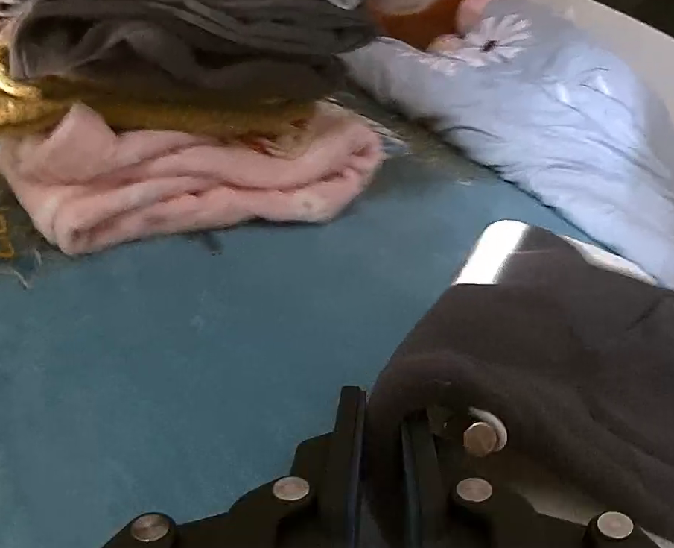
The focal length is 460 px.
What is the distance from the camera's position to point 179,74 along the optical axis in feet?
0.79

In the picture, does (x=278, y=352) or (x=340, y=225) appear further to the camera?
(x=340, y=225)

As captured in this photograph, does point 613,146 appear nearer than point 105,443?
No

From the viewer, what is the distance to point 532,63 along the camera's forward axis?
34.96 inches

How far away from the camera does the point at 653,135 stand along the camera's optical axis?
31.64 inches

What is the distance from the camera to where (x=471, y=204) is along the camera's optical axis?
50.6 centimetres

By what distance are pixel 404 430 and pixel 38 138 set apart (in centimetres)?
25.3

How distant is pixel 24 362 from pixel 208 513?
0.11m

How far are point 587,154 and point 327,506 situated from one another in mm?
785

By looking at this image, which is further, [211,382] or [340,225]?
[340,225]

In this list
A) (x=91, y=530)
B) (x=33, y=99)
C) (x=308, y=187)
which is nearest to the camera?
(x=91, y=530)

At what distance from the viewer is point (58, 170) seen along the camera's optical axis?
226 mm

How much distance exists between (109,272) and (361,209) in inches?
9.07

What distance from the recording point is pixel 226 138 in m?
0.31

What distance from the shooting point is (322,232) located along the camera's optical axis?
1.156 ft

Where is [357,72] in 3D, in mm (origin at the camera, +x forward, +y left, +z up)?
(765, -33, 356)

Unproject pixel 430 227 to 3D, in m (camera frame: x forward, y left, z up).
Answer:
(0.421, -0.087, 0.043)

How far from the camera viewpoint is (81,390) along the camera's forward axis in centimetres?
17.9

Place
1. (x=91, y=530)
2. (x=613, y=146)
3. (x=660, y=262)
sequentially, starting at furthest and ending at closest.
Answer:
(x=613, y=146) > (x=660, y=262) > (x=91, y=530)

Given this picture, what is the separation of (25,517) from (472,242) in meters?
0.40

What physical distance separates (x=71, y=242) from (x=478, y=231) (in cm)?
36.5

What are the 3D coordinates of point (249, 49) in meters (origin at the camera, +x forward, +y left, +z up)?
(0.257, 0.056, 0.137)

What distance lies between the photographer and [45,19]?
0.18 meters
